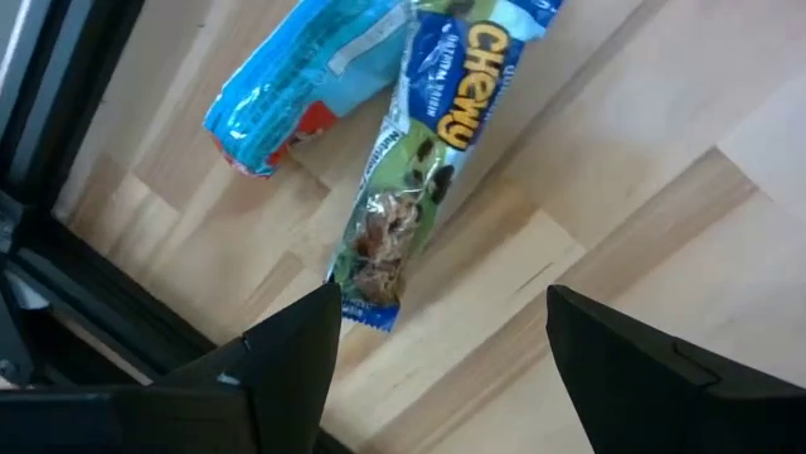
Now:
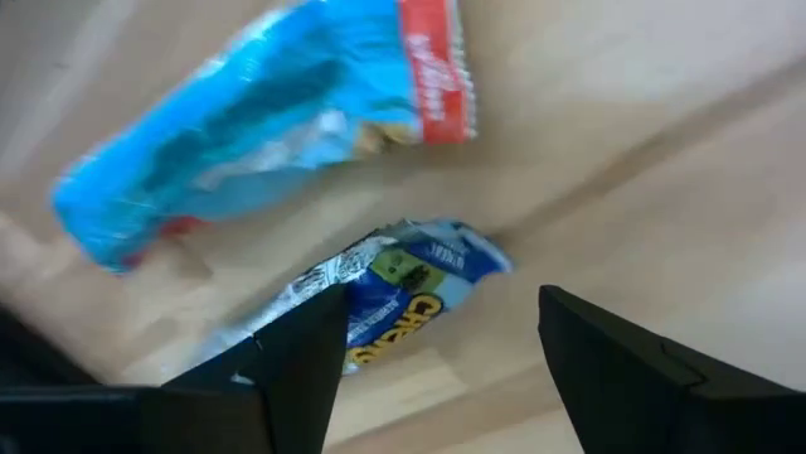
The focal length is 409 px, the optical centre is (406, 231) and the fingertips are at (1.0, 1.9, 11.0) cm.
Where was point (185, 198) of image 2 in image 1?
[322, 80]
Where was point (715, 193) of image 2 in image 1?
out of view
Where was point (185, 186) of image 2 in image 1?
[324, 67]
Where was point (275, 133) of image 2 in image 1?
out of view
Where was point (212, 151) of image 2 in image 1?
[346, 27]
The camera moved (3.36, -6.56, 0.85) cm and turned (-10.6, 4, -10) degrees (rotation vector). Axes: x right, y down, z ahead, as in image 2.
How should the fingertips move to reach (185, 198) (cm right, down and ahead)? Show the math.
In image 1: (322, 80)
Lens distortion: small
Without the rotation = (322, 80) rotated by (10.6, -4, 10) degrees = (320, -33)
Shift in y = -33 − 198 = -231 px
Pixels from centre = -33 − 231 = -264 px
Depth = (focal length × move down − pixels from centre × move ahead) / shift = (409 × (-6.56) − (-264) × 0.85) / (-231) = (-2683.04 − (-224.4)) / (-231) = -2458.64 / (-231) = 10.6 cm
Right of the camera = (x − centre x) × depth / focal length = (185 − 406) × 10.6 / 409 = -5.7 cm
Down from the camera = (y − centre y) × depth / focal length = (198 − 231) × 10.6 / 409 = -0.9 cm
Offset = (right, down, depth) − fingertips = (-5.7, -0.9, 10.6) − (1.0, 1.9, 11.0) = (-6.7, -2.8, -0.4) cm
Between the fingers? no
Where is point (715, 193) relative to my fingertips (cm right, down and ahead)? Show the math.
In image 1: out of view, so can't triangulate
Depth by eye ≈ 10.0 cm
Right of the camera = (x − centre x) × depth / focal length = (715 − 406) × 10.0 / 409 = 7.6 cm
Down from the camera = (y − centre y) × depth / focal length = (193 − 231) × 10.0 / 409 = -0.9 cm
Offset = (right, down, depth) − fingertips = (7.6, -0.9, 10.0) − (1.0, 1.9, 11.0) = (6.6, -2.8, -1.0) cm
Between the fingers? no
